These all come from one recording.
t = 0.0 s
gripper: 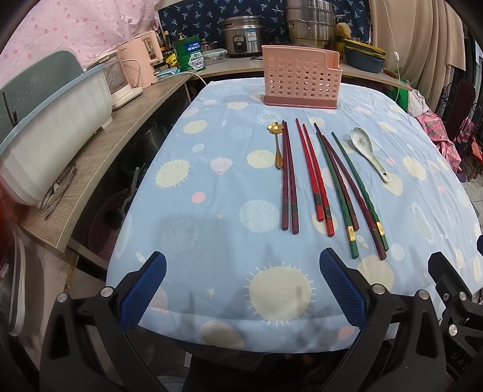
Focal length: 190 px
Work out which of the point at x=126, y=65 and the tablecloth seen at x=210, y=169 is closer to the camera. Weighing the point at x=126, y=65 against the tablecloth seen at x=210, y=169 for camera distance, the nearer is the tablecloth seen at x=210, y=169.
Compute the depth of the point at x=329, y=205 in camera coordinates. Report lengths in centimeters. The point at x=329, y=205 has a depth from the camera of 22.1 cm.
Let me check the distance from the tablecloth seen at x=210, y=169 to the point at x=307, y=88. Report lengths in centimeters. The real-world distance between the tablecloth seen at x=210, y=169 and the point at x=307, y=88 is approximately 28.9 cm.
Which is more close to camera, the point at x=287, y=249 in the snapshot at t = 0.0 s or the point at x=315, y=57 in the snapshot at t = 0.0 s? Measured from the camera, the closer of the point at x=287, y=249 in the snapshot at t = 0.0 s and the point at x=315, y=57 in the snapshot at t = 0.0 s is the point at x=287, y=249 in the snapshot at t = 0.0 s.
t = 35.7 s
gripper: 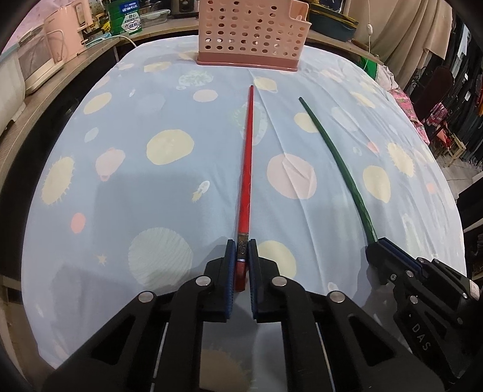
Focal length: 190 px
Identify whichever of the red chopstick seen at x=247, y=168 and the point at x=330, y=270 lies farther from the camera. Depth comparison of the red chopstick seen at x=247, y=168 and the point at x=330, y=270: the farther is the red chopstick seen at x=247, y=168.
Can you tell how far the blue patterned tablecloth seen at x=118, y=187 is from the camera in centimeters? Measured from the camera, the blue patterned tablecloth seen at x=118, y=187 is 13.7 cm away.
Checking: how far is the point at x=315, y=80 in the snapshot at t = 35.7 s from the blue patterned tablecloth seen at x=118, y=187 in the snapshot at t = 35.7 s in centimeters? distance from the point at x=315, y=80 in the snapshot at t = 35.7 s to the blue patterned tablecloth seen at x=118, y=187 in the snapshot at t = 35.7 s is roughly 32.3 cm
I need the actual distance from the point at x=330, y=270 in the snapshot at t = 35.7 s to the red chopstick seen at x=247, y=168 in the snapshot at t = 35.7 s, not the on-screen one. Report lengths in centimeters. The point at x=330, y=270 in the snapshot at t = 35.7 s and the red chopstick seen at x=247, y=168 in the snapshot at t = 35.7 s are 10.6 cm apart.
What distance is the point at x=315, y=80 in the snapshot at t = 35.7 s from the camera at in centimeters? The camera sees the point at x=315, y=80 in the snapshot at t = 35.7 s at a depth of 25.9 cm.
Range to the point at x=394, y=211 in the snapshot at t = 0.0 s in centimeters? The point at x=394, y=211 in the snapshot at t = 0.0 s appears at a camera distance of 19.8 cm.
